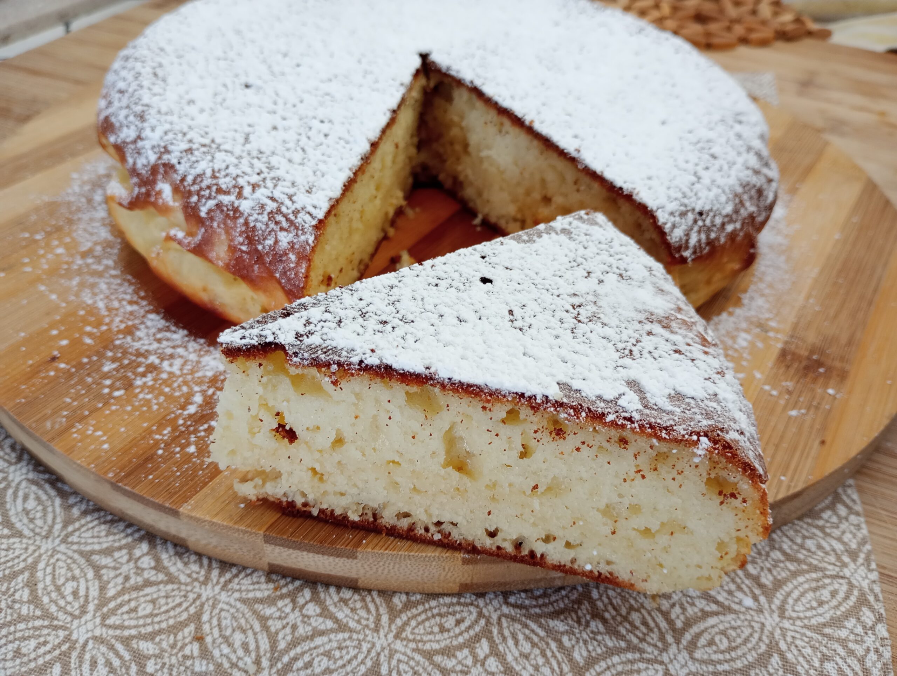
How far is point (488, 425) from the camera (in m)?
0.14
